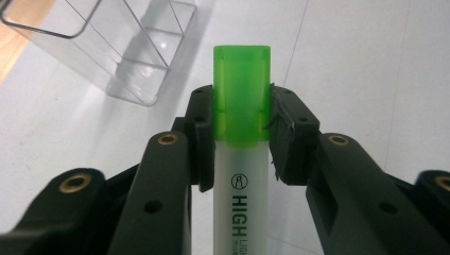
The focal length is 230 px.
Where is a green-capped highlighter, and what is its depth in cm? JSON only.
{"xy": [244, 147], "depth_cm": 9.2}
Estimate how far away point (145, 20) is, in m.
0.260
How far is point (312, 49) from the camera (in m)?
0.218
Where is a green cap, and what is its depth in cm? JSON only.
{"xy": [242, 89], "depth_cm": 8.9}
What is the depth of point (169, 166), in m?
0.064
